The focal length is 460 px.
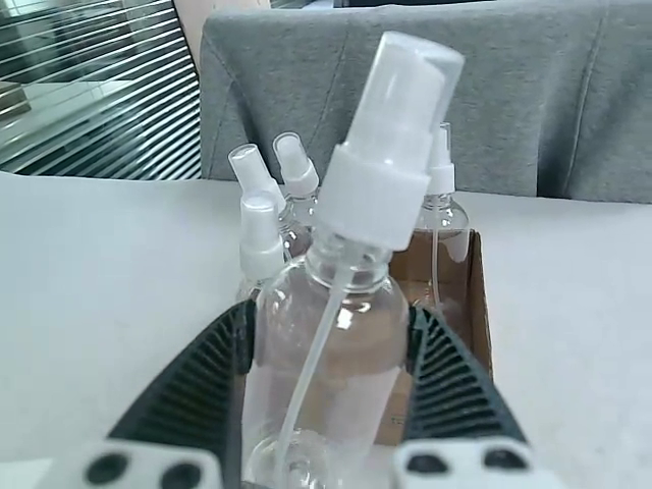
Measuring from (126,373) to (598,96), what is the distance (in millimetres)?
472

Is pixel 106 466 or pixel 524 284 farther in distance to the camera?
pixel 524 284

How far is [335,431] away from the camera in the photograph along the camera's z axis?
135 millimetres

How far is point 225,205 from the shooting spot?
1.829ft

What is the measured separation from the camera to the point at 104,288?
16.96 inches

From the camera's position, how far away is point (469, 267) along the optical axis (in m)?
0.351

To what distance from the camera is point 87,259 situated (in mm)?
472

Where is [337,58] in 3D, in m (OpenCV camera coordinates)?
(0.003, -0.188, 0.465)

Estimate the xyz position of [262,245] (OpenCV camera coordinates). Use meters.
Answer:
(-0.039, 0.000, 0.247)

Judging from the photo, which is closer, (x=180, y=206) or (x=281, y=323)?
(x=281, y=323)

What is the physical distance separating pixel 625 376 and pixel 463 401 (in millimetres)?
283

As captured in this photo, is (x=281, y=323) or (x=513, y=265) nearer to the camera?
(x=281, y=323)

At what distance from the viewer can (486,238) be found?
45.1 centimetres

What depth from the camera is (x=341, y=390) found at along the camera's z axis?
0.125 metres

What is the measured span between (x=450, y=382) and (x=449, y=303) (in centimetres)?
27.9

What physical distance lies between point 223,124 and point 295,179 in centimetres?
29.3

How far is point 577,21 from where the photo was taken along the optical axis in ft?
1.268
